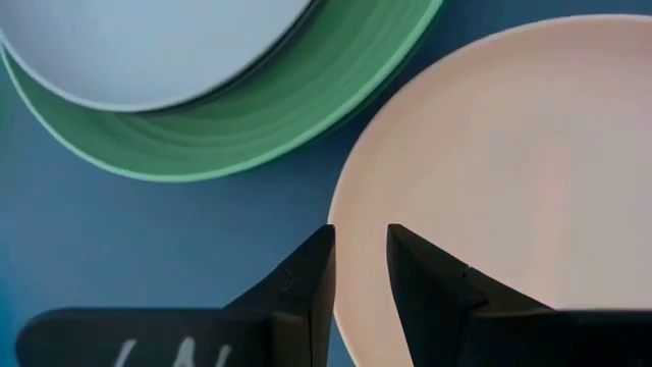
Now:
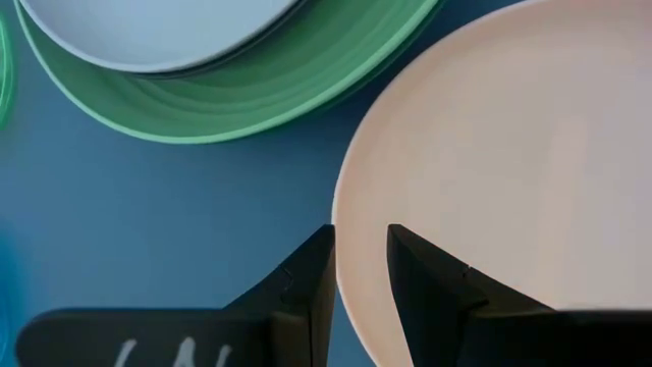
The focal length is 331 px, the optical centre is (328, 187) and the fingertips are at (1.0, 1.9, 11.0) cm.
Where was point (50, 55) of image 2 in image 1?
[39, 101]
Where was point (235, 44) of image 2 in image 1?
[233, 74]
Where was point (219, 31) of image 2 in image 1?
[213, 64]
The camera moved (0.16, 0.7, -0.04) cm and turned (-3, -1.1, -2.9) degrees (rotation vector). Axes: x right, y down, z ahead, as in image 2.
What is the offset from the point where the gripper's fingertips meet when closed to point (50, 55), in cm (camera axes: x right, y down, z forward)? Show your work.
In image 1: (39, 101)
Lens distortion: small
Without the rotation = (39, 101) rotated by (3, 1.1, 2.9) degrees = (51, 69)
Disparity in y = 69 - 55 = 14 px
Pixels from centre = 69 - 187 = -118 px
Depth = (focal length * move down - pixels from centre * move ahead) / disparity = (331 * 0.7 - (-118) * (-0.04)) / 14 = (231.7 - 4.72) / 14 = 226.98 / 14 = 16.2 cm
Right of the camera: about -13.8 cm
Down from the camera: about -6.5 cm
Offset = (right, down, depth) - fingertips = (-13.8, -6.5, 16.2) - (1.0, 1.9, 11.0) = (-14.8, -8.4, 5.2) cm
Between the fingers? no
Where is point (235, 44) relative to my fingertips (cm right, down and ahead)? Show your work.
In image 1: (233, 74)
Lens distortion: small
Without the rotation = (233, 74) rotated by (3, 1.1, 2.9) degrees = (244, 50)
Disparity in x = 244 - 235 = 9 px, too small to triangulate
Depth: about 13.6 cm
Right of the camera = (x - centre x) * depth / focal length = (235 - 328) * 13.6 / 331 = -3.8 cm
Down from the camera = (y - centre y) * depth / focal length = (44 - 187) * 13.6 / 331 = -5.9 cm
Offset = (right, down, depth) - fingertips = (-3.8, -5.9, 13.6) - (1.0, 1.9, 11.0) = (-4.8, -7.8, 2.6) cm
Between the fingers? no
